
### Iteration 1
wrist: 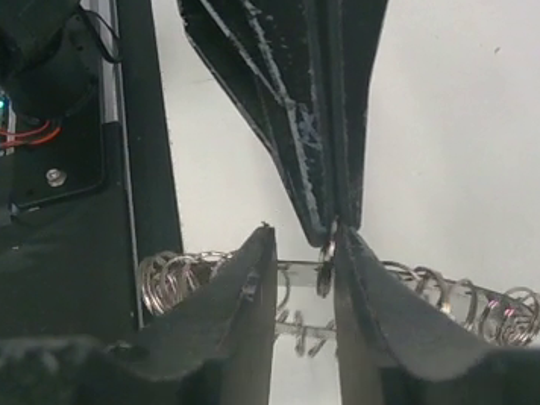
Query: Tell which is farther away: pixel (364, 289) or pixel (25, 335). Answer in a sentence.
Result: Of pixel (364, 289) and pixel (25, 335), the one with the larger depth is pixel (25, 335).

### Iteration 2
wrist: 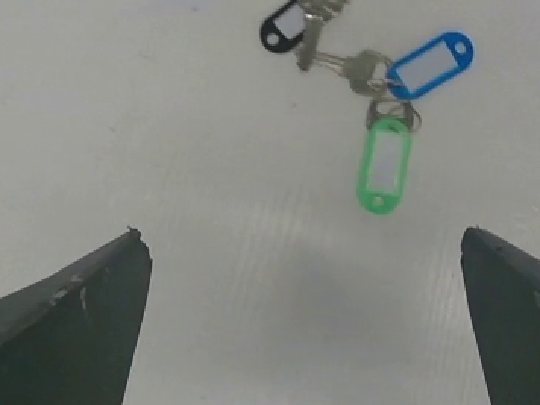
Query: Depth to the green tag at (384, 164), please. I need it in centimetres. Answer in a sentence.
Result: In camera coordinates, the green tag at (384, 164) has a depth of 30.0 centimeters.
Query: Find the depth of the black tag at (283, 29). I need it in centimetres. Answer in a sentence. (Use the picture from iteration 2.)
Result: The scene depth at the black tag at (283, 29) is 31.3 centimeters.
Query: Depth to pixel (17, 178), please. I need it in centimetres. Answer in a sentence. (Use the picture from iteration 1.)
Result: The range from the camera to pixel (17, 178) is 45.7 centimeters.
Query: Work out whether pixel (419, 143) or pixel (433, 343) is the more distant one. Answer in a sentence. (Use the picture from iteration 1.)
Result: Between pixel (419, 143) and pixel (433, 343), the one lying at greater depth is pixel (419, 143).
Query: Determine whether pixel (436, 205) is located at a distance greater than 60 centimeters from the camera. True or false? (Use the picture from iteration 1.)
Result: False.
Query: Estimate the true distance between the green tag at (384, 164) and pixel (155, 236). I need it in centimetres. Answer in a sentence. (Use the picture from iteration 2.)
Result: The estimated distance from pixel (155, 236) to the green tag at (384, 164) is 12.5 centimeters.
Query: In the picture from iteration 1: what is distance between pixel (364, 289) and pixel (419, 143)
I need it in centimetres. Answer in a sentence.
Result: In the real scene, pixel (364, 289) and pixel (419, 143) are separated by 33.7 centimeters, point to point.
